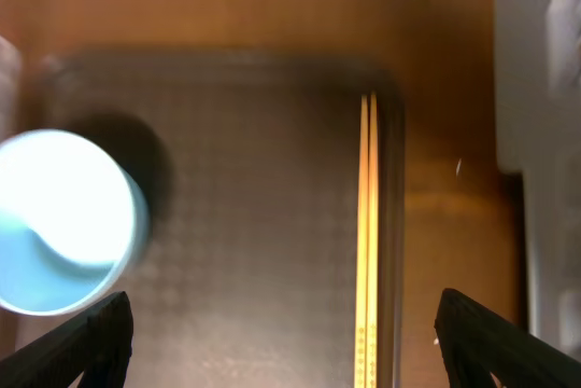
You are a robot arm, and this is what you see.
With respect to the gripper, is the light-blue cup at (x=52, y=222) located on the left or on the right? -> Left.
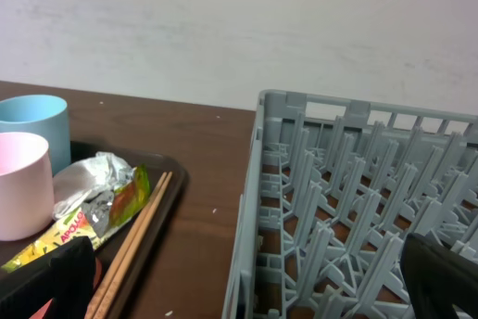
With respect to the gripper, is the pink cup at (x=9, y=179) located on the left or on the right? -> Left.
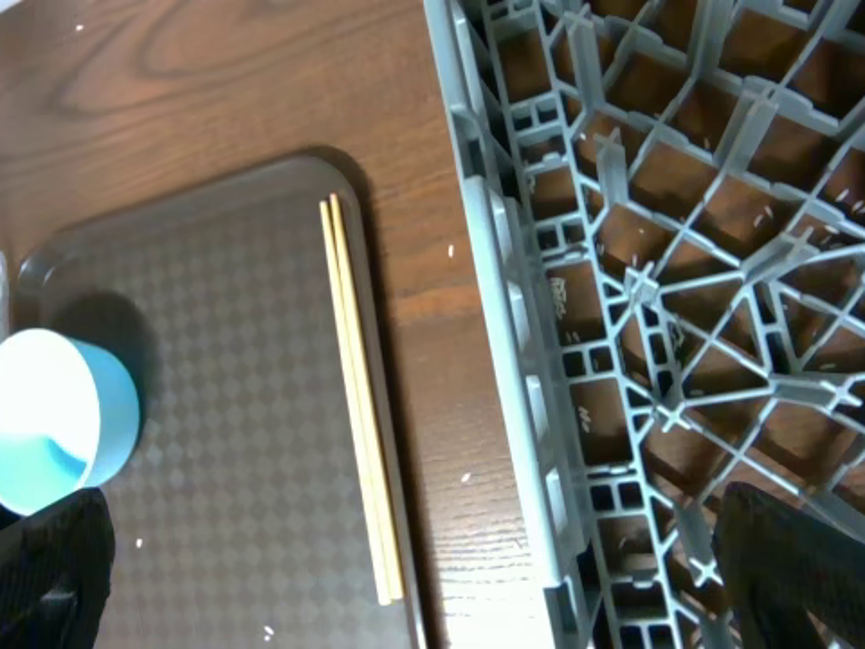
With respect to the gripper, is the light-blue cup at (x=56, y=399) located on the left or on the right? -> Left.
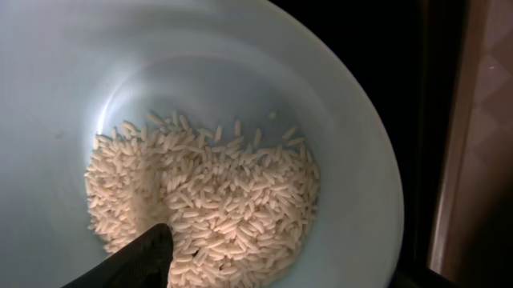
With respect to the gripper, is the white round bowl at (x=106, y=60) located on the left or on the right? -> Left.
